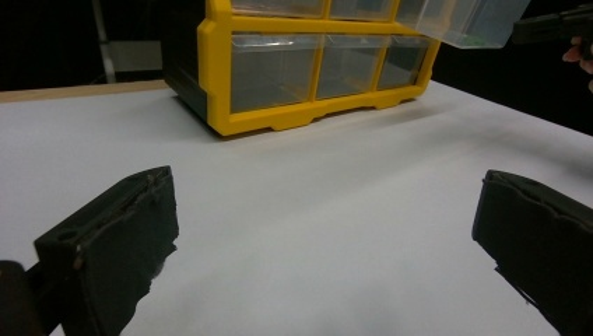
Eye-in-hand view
The depth of the point at (70, 98) is 0.353 m.
The depth of the point at (237, 217) is 0.226 m.
Of the point at (572, 234) and the point at (336, 186), the camera is closer to the point at (572, 234).
Seen from the camera, the point at (115, 70) lies at a depth of 1.493 m.
From where the picture was taken, the point at (376, 263) is about 0.208 m away.
The z-distance from the camera to the point at (336, 315) is 0.172 m.
Measured point to point, the point at (115, 70) and the point at (376, 263) are 1.691 m apart.
Measured in 3D, the distance from the point at (70, 98) to the point at (336, 186) is 0.326 m.
